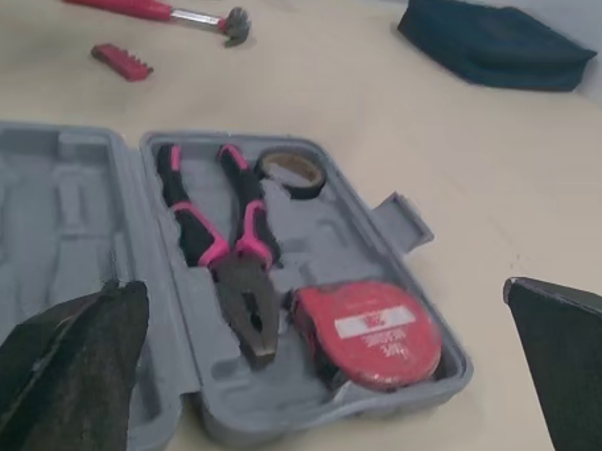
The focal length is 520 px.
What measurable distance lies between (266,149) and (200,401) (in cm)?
18.4

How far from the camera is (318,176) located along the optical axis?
32.5 cm

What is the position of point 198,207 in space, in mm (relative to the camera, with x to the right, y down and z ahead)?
(-54, -10, 274)

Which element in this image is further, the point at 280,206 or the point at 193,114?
the point at 193,114

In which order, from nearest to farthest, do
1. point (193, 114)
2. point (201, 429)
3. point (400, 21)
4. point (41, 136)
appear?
point (201, 429), point (41, 136), point (193, 114), point (400, 21)

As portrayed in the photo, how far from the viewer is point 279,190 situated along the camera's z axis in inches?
11.90

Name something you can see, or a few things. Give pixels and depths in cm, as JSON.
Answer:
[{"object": "red-handled hammer", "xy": [143, 7], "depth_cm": 49.4}]

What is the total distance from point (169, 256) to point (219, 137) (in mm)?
110

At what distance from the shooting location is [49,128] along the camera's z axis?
27.6 cm

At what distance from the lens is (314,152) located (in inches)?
13.44

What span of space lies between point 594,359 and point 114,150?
25.5cm

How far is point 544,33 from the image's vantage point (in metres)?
0.716

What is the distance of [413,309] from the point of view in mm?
237

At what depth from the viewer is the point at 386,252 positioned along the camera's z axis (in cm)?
27.6

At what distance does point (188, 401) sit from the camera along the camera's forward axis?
19.3 cm

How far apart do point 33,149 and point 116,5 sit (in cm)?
27.5

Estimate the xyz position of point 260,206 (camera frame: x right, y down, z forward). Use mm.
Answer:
(-22, -10, 275)

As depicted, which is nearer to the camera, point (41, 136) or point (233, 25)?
point (41, 136)
